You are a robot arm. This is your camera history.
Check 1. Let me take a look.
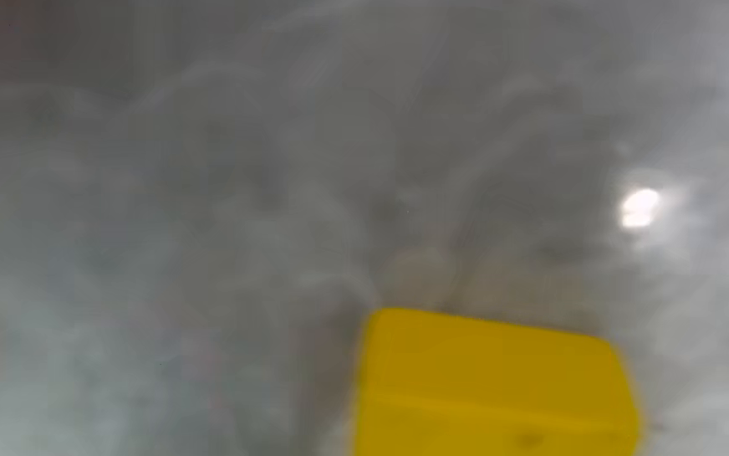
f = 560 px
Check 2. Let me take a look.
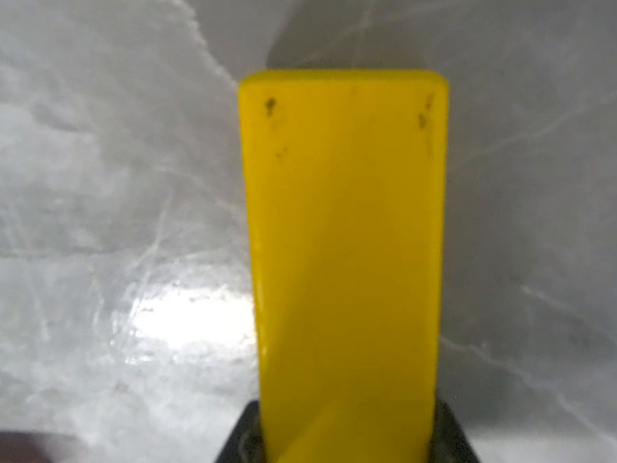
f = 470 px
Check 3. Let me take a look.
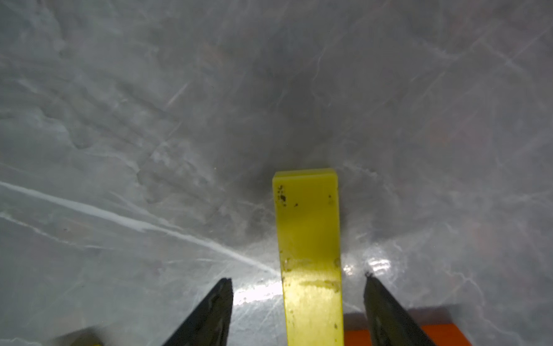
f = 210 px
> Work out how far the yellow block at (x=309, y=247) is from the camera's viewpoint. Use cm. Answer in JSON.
{"result_cm": 9.6}
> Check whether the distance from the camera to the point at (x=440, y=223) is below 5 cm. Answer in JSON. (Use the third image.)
{"result": false}
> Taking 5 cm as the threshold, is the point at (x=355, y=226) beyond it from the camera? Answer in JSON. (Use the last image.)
{"result": true}
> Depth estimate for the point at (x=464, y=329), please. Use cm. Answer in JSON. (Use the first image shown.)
{"result_cm": 6.6}
